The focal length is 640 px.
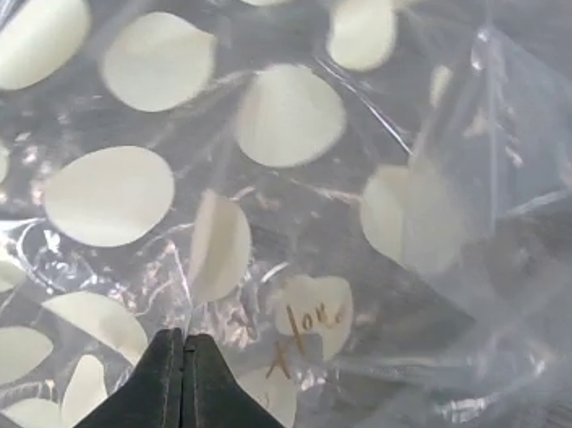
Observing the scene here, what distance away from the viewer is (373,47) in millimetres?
205

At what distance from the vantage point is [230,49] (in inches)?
8.66

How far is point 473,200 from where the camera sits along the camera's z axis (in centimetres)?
19.0

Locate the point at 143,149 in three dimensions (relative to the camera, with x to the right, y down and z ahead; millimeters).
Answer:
(-50, -22, 221)

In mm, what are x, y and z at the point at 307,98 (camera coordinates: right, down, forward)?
(6, -37, 211)

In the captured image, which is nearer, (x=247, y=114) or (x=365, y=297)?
(x=365, y=297)

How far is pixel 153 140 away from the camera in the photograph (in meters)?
0.22

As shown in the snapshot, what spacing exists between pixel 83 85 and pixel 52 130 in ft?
0.07

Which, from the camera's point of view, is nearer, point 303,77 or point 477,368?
point 477,368

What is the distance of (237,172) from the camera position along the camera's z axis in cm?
21.3

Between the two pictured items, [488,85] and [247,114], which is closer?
[488,85]

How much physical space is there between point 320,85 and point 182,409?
138mm

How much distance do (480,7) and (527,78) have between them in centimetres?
2.5

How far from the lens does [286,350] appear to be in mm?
189

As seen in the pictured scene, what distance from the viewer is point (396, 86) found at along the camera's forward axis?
0.667 ft

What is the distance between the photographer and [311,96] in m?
0.21

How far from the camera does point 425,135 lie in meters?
0.20

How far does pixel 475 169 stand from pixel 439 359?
55mm

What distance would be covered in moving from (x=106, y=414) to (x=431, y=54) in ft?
0.50

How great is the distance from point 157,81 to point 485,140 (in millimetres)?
109

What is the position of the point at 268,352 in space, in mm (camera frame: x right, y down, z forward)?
(-5, 41, 188)
